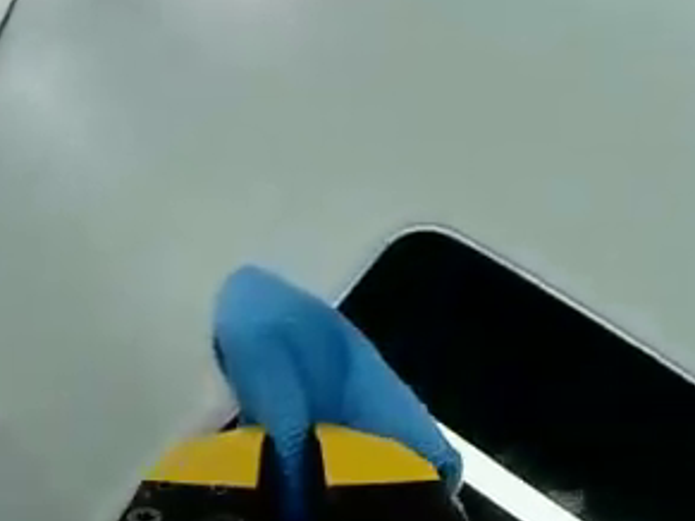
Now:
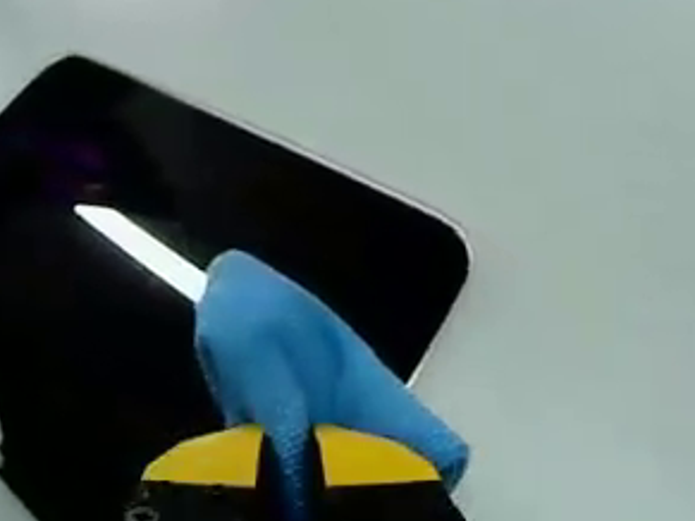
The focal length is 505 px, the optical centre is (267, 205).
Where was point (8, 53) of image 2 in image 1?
[275, 183]
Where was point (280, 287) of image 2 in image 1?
moved
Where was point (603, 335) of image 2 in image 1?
out of view
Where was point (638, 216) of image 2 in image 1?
out of view
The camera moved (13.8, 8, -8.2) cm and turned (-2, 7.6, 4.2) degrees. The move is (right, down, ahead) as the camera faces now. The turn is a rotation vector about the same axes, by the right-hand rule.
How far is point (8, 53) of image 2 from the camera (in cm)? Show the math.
Same point in image 1: (275, 183)
Lens distortion: too large to triangulate
Depth by eye: about 27.4 cm
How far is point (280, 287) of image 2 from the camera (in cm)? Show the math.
Same point in image 1: it moved, so can't triangulate
Depth by eye: about 13.4 cm
